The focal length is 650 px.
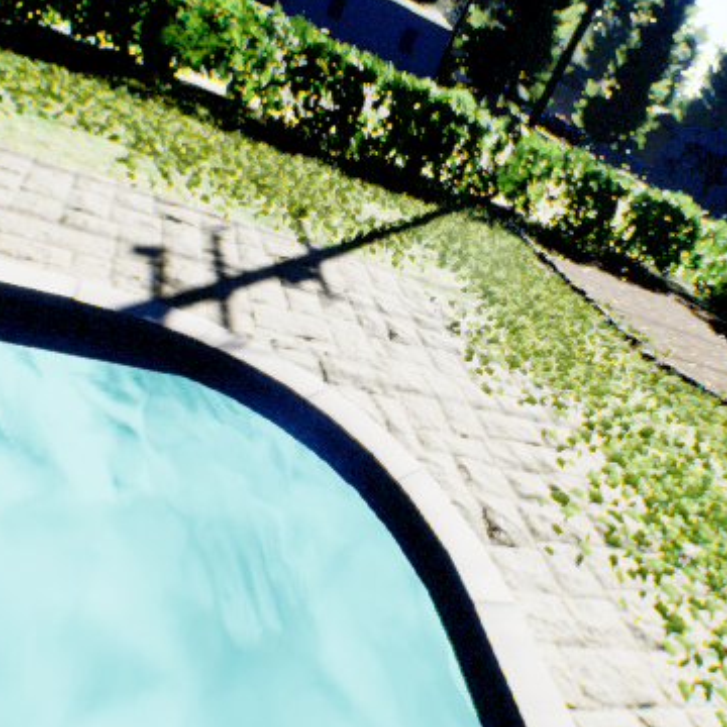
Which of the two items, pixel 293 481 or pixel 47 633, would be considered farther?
pixel 47 633

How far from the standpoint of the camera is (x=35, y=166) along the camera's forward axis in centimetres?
626

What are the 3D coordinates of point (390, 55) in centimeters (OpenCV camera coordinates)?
(184, -1994, 4114)

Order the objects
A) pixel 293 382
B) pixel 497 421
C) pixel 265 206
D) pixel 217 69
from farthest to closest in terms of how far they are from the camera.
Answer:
pixel 217 69
pixel 265 206
pixel 497 421
pixel 293 382

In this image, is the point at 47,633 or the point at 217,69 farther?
the point at 217,69

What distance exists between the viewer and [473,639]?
372 centimetres

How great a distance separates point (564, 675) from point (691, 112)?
83374mm

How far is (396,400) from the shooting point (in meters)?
5.34

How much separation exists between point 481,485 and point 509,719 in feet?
5.68

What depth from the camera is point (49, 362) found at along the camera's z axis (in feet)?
16.1

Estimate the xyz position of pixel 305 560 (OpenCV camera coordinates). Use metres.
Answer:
(-0.44, 1.54, 5.17)

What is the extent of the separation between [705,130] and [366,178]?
49050 millimetres

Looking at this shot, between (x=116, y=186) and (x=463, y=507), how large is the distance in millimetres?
4776

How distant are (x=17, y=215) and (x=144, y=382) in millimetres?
1765

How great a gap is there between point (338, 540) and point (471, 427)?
58.0 inches

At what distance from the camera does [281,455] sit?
16.7 ft

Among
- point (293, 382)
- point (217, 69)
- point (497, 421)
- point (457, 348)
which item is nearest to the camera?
point (293, 382)

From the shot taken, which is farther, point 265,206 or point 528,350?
point 265,206

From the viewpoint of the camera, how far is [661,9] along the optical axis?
49017mm

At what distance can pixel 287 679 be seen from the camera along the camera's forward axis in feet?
17.8

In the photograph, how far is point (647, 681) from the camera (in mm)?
3780

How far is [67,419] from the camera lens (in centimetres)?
520

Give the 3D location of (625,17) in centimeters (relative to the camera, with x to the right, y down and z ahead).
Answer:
(3120, -4122, 7428)
